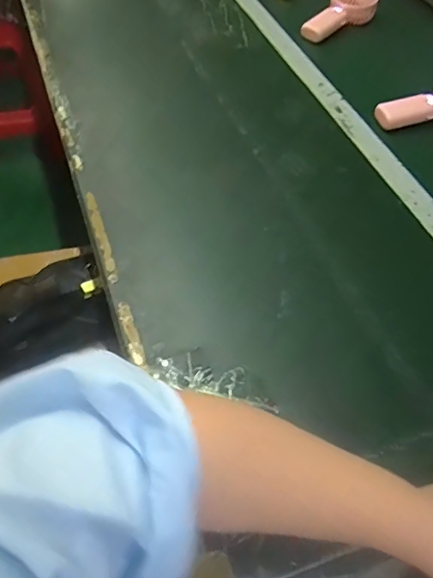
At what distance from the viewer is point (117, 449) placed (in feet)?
0.845

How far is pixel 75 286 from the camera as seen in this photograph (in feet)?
2.231

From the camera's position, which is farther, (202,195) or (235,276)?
(202,195)

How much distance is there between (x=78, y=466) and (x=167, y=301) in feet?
0.988

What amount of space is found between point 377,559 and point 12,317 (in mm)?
510

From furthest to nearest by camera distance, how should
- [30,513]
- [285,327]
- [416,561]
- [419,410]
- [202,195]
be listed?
[202,195] > [285,327] > [419,410] > [416,561] > [30,513]

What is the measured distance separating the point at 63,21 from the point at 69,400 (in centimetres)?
85.6

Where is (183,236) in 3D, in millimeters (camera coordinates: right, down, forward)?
(-39, -64, 583)

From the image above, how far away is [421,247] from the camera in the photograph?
22.93 inches

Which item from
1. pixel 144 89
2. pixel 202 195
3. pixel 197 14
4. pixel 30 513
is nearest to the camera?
pixel 30 513

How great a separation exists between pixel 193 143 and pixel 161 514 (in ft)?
1.798

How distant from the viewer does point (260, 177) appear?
2.127ft

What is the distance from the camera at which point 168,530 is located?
0.253m

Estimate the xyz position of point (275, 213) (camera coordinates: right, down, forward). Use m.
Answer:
(0.075, -0.096, 0.609)

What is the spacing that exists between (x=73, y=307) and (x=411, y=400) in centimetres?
45.0

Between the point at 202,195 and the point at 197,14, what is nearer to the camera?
the point at 202,195

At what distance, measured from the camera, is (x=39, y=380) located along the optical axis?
0.273 m

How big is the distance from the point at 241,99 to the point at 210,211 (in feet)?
0.812

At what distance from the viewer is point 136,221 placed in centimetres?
60.0

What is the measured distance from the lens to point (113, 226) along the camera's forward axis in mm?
592

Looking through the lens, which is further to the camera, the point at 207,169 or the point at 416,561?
the point at 207,169

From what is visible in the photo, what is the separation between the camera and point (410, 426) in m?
0.441

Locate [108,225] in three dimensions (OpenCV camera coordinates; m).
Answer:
(-0.132, -0.078, 0.595)
